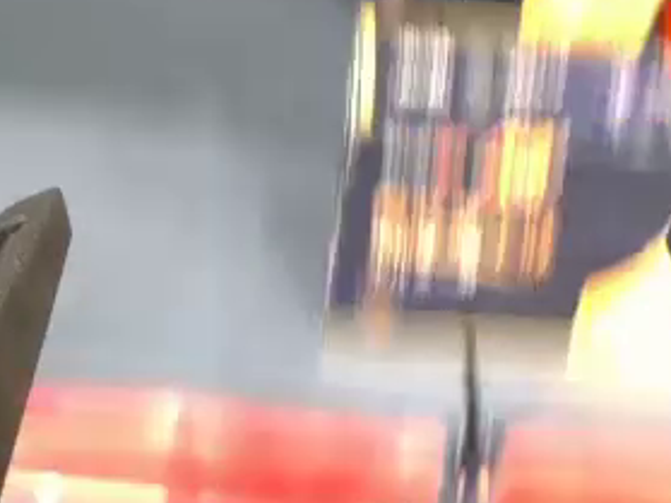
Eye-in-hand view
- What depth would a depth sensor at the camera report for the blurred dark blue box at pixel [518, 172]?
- Approx. 25.1 cm.
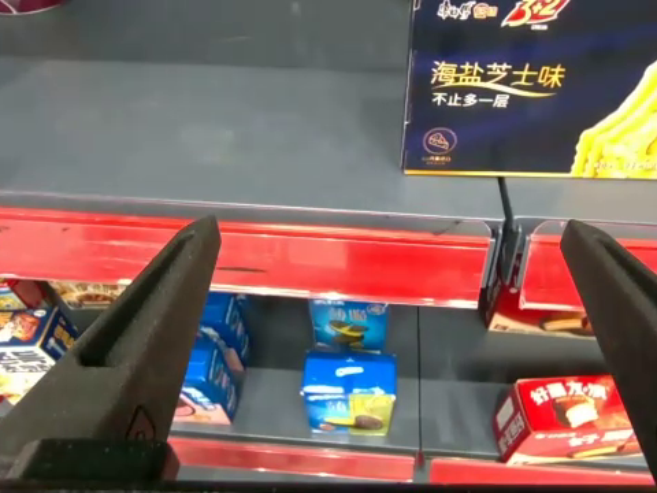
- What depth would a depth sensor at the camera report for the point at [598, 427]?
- Approx. 45.6 cm.
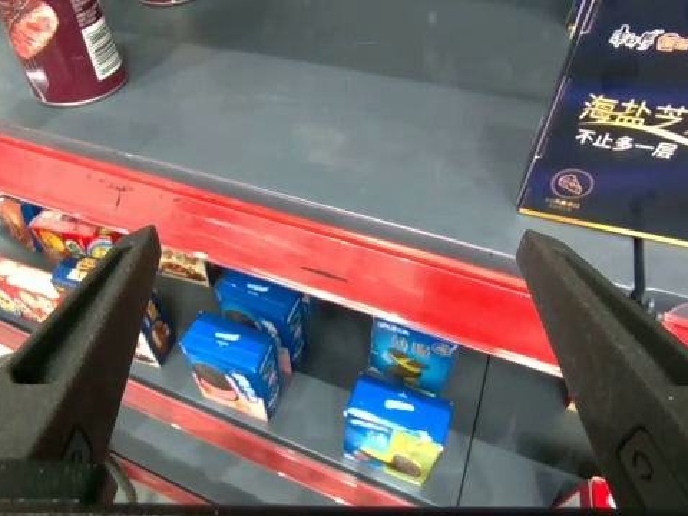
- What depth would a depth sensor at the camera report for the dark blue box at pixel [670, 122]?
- Approx. 19.6 cm.
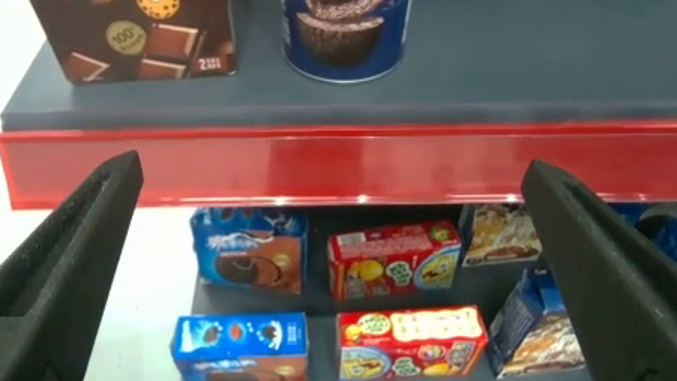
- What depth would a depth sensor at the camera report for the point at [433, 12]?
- Approx. 29.1 cm.
